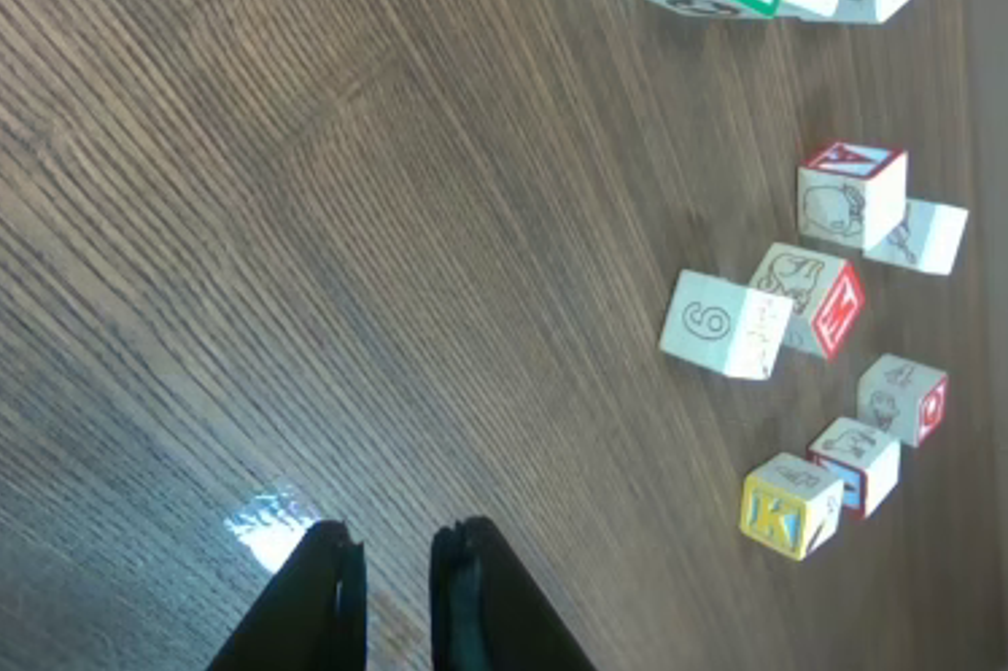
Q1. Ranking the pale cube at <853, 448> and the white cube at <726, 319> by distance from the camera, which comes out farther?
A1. The pale cube.

